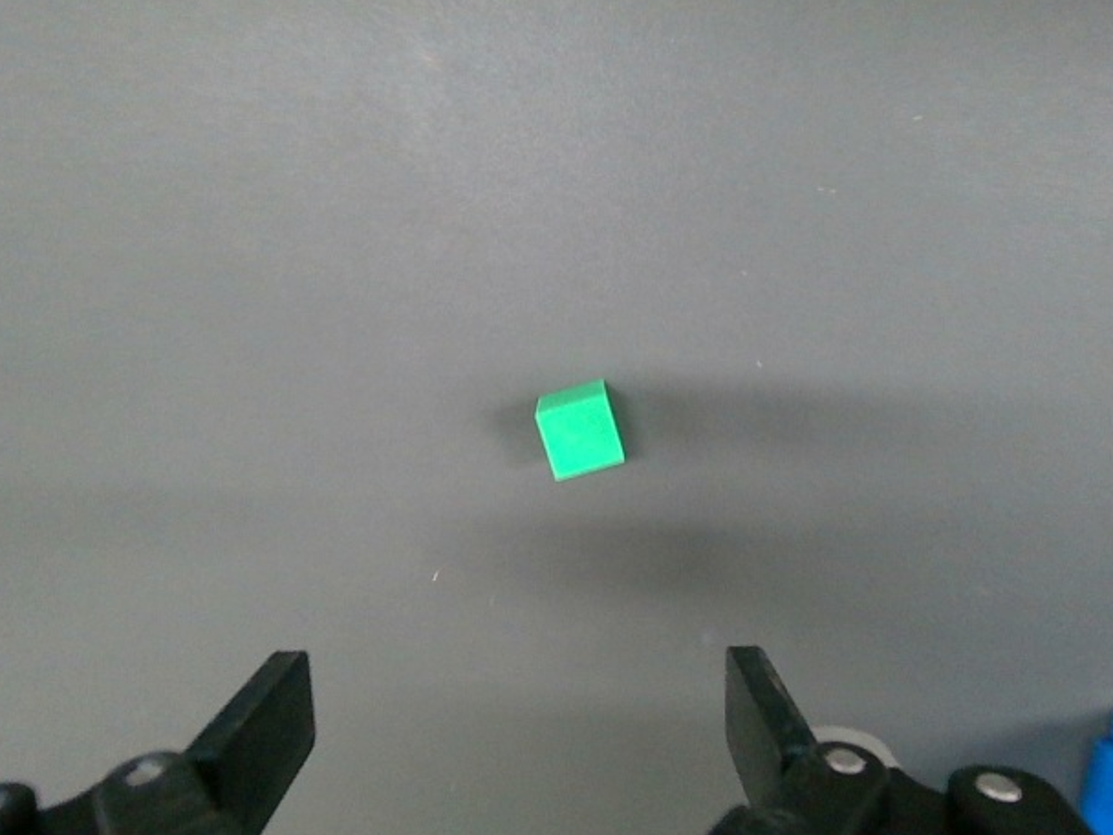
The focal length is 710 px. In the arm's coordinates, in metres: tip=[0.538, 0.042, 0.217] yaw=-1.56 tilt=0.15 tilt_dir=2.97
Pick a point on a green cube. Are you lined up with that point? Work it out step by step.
Green cube: pixel (579, 433)
Going straight down, the gripper lands at: (554, 464)
Offset right in the picture ≈ 0.012 m
Offset up in the picture ≈ 0.016 m
Picture right, in the arm's axes = (cos(yaw), sin(yaw)) = (cos(-1.56), sin(-1.56)) = (0.011, -1.000)
Picture up, in the arm's axes = (-sin(yaw), cos(yaw)) = (1.000, 0.011)
Move = offset right × picture right + offset up × picture up = 0.012 × (0.011, -1.000) + 0.016 × (1.000, 0.011) = (0.016, -0.012) m
Goal = tip + move = (0.538, 0.042) + (0.016, -0.012) = (0.554, 0.030) m
Distance to move = √(0.016² + (-0.012)²) = 0.02000 m
Lined up (within 0.02 m)? 0.02000 ≥ 0.02, so no
